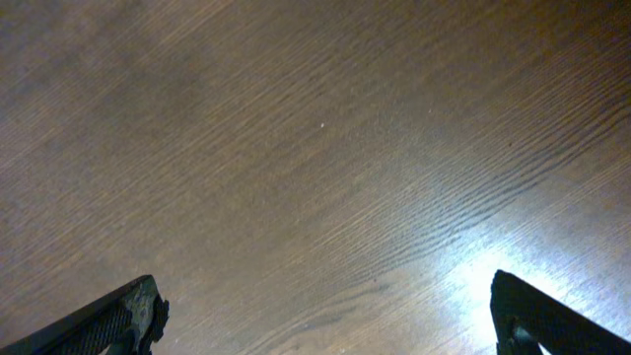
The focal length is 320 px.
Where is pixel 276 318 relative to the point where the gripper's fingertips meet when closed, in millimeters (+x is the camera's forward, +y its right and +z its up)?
(187, -32, -91)

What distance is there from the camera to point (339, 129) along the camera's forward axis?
0.269 meters

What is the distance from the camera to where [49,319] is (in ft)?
0.919

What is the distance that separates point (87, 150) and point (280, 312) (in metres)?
0.216

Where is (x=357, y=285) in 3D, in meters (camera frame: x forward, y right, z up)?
(0.280, 0.039, -0.096)

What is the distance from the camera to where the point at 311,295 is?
0.921 ft

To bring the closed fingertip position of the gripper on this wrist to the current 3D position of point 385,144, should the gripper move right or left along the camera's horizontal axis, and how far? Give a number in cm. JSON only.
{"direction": "right", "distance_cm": 6.1}

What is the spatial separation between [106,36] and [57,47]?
0.042 metres

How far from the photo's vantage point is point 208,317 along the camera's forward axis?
0.281m

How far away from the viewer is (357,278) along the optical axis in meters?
0.280

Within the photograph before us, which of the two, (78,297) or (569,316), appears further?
(78,297)

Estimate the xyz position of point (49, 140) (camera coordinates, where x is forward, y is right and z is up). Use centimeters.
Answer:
(26.7, -22.2, 3.0)

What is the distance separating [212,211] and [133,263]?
0.276ft

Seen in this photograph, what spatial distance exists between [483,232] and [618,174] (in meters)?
0.126

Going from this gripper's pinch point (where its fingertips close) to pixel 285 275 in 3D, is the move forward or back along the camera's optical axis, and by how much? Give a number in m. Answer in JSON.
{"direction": "forward", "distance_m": 0.184}

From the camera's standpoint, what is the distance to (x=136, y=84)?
26.4 centimetres

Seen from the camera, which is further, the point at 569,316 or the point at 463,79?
the point at 463,79

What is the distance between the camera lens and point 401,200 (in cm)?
27.4

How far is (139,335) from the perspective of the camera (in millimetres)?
88

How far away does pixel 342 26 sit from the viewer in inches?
10.32

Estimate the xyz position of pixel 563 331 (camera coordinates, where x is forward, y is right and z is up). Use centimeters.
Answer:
(6.3, 5.0, -3.1)

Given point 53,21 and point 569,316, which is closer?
point 569,316

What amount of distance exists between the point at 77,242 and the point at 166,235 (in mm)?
78

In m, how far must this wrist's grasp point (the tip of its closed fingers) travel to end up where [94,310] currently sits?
0.055

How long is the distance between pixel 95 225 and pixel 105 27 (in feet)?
0.546
